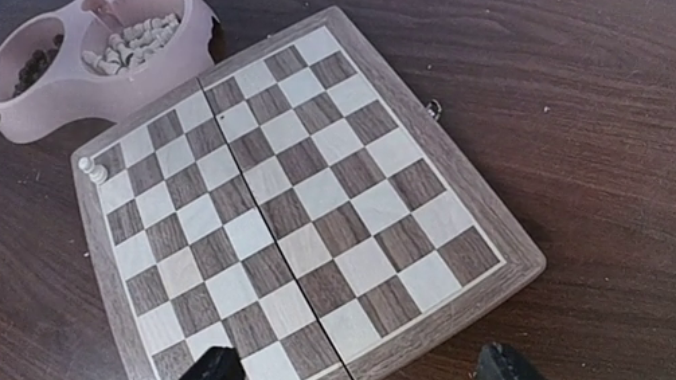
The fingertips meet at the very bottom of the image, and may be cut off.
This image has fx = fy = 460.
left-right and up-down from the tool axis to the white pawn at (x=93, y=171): 22 centimeters to the left / 8 centimeters down
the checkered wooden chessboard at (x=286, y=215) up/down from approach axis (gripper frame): 9 centimeters down
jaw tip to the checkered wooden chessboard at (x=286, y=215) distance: 22 centimeters
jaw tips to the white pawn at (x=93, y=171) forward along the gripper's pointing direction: 23 centimeters
